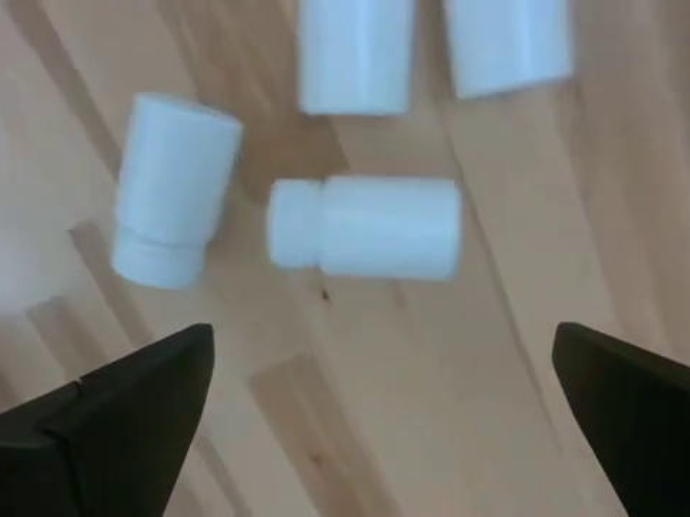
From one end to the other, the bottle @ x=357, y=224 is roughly 71 millimetres.
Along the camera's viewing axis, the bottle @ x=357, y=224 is 173 millimetres out.
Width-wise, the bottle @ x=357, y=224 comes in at 38 millimetres.
